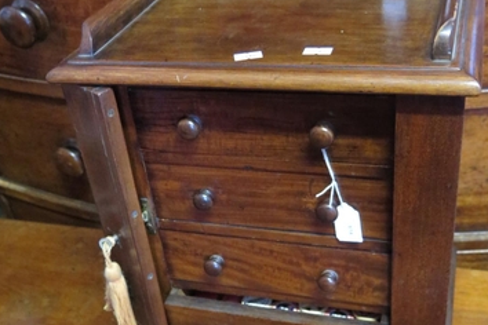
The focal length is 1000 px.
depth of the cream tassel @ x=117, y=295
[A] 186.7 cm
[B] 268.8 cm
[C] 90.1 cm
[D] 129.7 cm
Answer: [C]
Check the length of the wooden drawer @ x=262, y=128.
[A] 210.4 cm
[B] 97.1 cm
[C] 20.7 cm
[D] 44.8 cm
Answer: [C]
